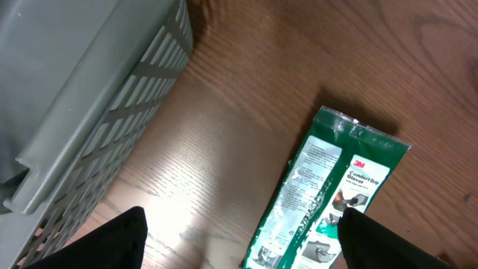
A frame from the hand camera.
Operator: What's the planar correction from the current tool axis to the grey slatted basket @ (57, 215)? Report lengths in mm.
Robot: It's 147 mm left and 70 mm down in the gripper's frame.
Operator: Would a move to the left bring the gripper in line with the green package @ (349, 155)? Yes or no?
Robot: No.
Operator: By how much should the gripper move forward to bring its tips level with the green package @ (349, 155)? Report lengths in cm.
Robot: 22.4 cm more.
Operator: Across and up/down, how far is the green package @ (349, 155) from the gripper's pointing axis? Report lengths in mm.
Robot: The sideways and vertical offset from the gripper's axis to the green package @ (349, 155) is 153 mm right and 105 mm down.
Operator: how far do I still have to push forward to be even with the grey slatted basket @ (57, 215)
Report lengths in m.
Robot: Roughly 0.073 m ahead of the tips.
